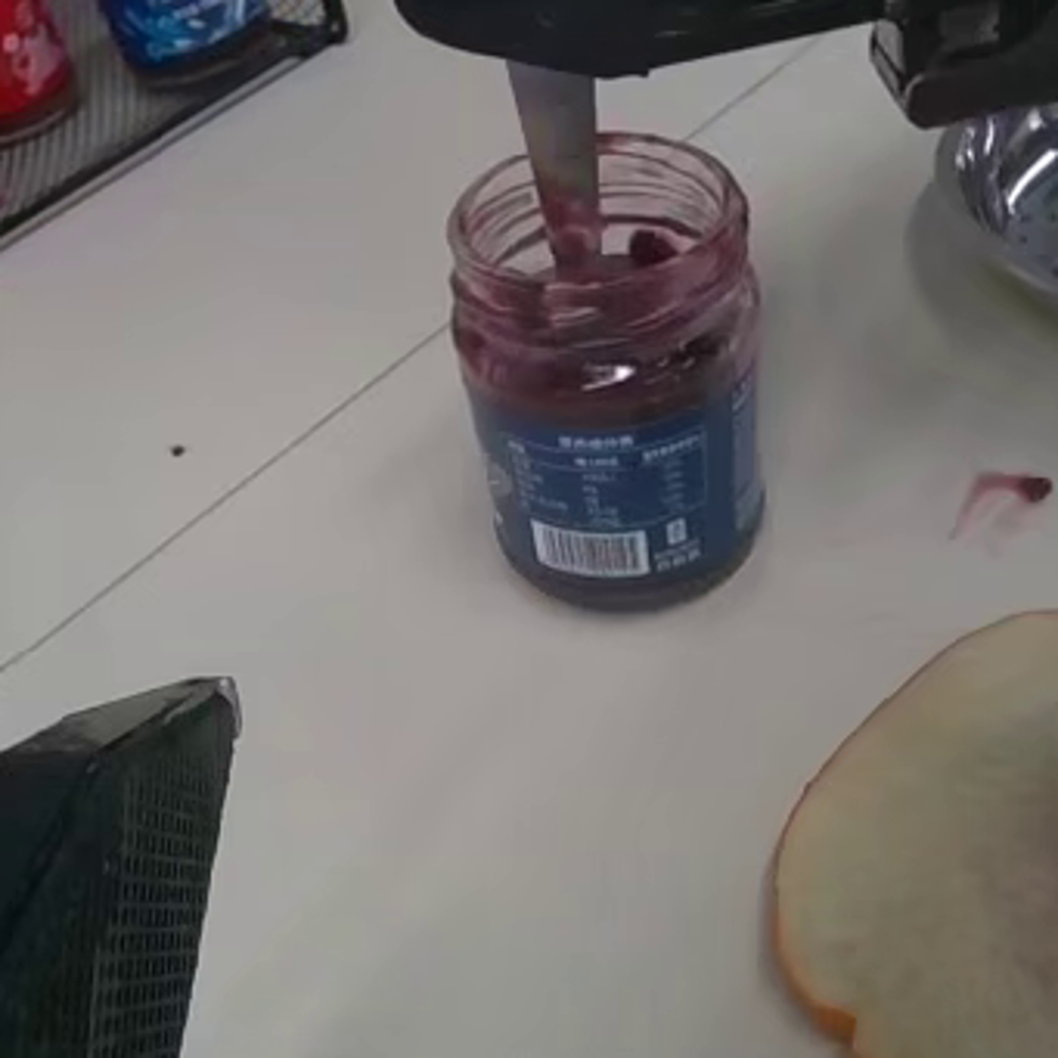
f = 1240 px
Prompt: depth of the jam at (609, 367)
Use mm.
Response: 207 mm

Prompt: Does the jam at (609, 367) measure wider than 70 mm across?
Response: no

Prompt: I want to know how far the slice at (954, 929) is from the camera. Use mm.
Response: 187 mm

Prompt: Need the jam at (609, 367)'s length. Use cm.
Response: 8.9 cm

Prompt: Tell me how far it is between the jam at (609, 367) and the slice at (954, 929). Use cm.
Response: 10.5 cm

